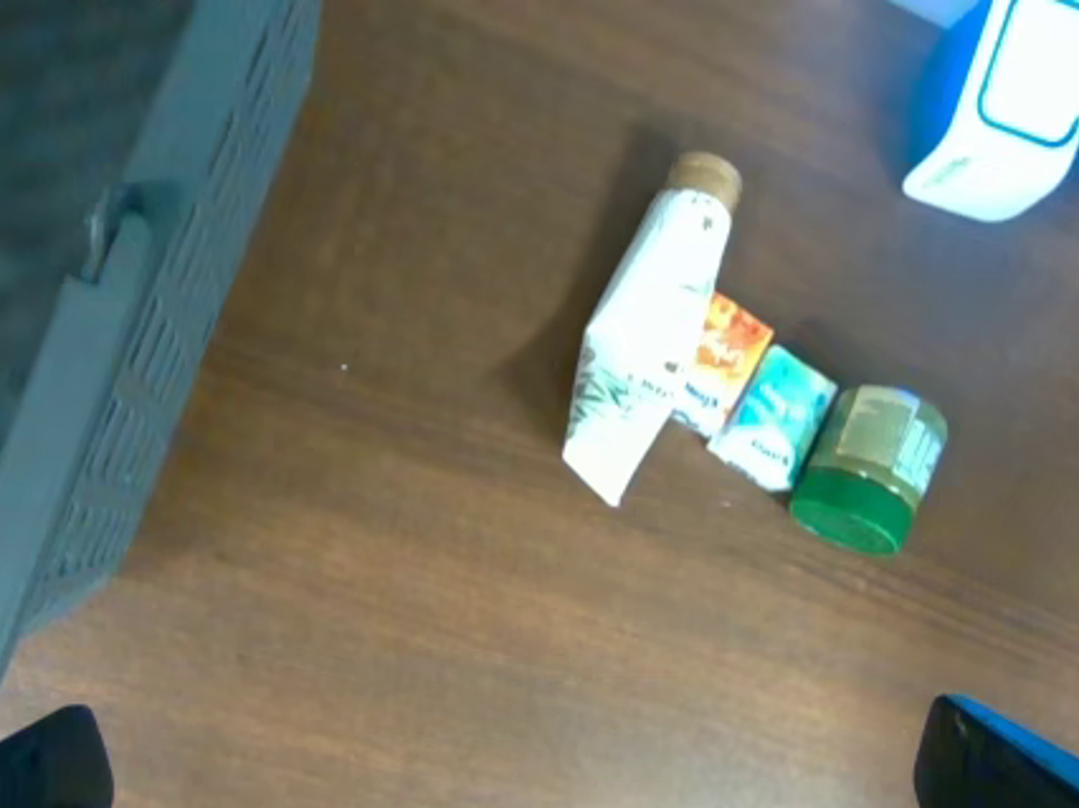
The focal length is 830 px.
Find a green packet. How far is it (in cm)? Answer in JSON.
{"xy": [761, 444], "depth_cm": 48.8}
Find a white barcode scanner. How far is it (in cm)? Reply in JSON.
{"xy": [1014, 79], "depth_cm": 51.2}
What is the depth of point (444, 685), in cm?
46.0
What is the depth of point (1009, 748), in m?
0.08
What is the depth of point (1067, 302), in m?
0.59
